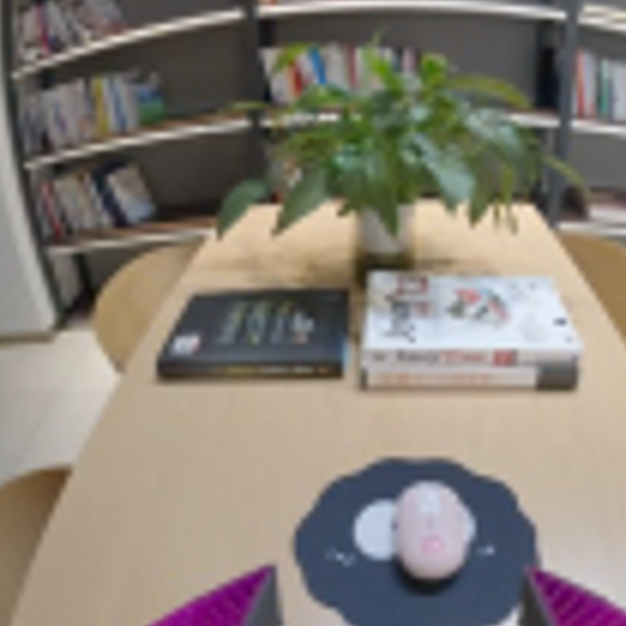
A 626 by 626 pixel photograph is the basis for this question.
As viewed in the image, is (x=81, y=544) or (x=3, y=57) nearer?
(x=81, y=544)

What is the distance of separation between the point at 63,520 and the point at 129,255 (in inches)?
89.00

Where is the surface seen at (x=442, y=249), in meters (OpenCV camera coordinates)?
(0.234, -0.119, 0.944)

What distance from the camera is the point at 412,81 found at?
75.5 cm

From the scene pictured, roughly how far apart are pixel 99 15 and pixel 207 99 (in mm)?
653

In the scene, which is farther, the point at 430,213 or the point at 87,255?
the point at 87,255

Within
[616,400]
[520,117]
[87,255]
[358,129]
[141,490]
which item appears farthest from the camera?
[87,255]

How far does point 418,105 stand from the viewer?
0.723 metres

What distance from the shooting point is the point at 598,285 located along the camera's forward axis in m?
1.003

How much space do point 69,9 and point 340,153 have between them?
1.874 m

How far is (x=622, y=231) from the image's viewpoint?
188.4 cm

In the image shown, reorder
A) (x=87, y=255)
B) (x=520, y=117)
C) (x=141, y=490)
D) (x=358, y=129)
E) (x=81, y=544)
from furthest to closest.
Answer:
(x=87, y=255) → (x=520, y=117) → (x=358, y=129) → (x=141, y=490) → (x=81, y=544)

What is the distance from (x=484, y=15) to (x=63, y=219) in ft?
6.672

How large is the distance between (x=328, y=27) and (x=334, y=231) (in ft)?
4.316

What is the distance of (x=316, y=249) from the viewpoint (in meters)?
0.980

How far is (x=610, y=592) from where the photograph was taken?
352 millimetres

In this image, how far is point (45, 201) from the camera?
2210 mm

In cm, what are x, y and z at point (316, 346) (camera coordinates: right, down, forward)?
(0.3, 4.1, 66.4)

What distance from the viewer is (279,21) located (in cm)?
191.0

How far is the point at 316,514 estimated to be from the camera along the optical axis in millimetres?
471

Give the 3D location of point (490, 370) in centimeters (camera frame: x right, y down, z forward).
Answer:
(20.8, 6.5, 59.3)

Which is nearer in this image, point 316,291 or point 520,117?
point 316,291

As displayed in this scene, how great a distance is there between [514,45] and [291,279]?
1.653 meters
